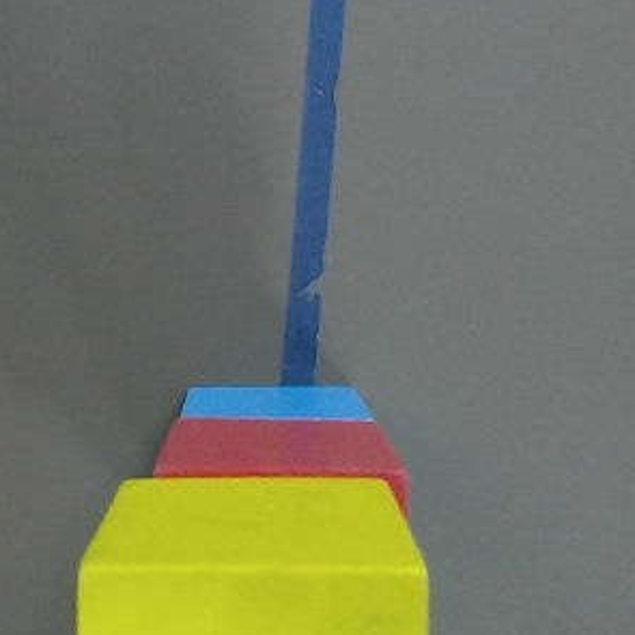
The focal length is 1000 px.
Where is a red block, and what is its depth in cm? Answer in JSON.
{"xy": [192, 459], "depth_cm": 20.2}
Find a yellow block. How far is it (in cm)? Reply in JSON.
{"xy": [252, 605], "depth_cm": 15.0}
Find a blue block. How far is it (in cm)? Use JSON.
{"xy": [326, 399], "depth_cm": 27.0}
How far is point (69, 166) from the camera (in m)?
0.288
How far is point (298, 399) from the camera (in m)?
0.270
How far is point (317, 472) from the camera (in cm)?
19.5
